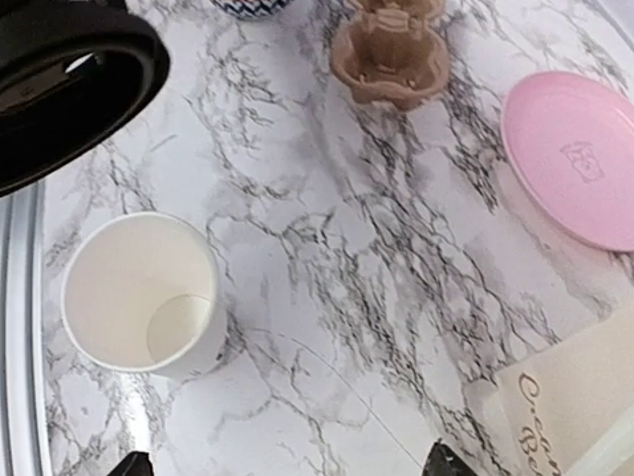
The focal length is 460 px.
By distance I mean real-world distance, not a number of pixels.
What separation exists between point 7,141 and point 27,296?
0.262 m

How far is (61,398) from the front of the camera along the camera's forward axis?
11.59 inches

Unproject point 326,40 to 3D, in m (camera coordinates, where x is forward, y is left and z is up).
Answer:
(0.451, -0.013, 0.207)

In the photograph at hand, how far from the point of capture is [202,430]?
0.950 feet

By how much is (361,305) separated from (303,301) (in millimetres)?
43

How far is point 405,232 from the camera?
1.165 ft

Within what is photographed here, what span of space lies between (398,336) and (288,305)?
83 millimetres

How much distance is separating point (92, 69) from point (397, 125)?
309 mm

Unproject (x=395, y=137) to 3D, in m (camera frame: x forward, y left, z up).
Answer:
(0.395, -0.070, 0.089)

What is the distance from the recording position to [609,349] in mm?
173

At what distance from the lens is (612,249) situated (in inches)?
12.99

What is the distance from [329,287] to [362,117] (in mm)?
164

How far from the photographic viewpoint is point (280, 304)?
330 millimetres

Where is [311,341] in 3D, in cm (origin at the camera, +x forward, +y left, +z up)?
(31.9, 0.4, -7.3)

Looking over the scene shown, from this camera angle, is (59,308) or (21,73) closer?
(21,73)

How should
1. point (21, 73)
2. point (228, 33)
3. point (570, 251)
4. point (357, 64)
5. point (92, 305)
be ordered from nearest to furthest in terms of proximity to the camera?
point (21, 73) → point (92, 305) → point (570, 251) → point (357, 64) → point (228, 33)

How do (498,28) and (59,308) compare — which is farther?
(498,28)

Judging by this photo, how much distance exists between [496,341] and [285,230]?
18.2 cm

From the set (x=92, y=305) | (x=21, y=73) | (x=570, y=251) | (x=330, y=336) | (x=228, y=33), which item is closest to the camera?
(x=21, y=73)

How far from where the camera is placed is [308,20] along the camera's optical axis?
1.532 feet

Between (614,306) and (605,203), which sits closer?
(614,306)

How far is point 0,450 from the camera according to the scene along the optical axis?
0.275m

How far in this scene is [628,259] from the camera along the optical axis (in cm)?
34.5
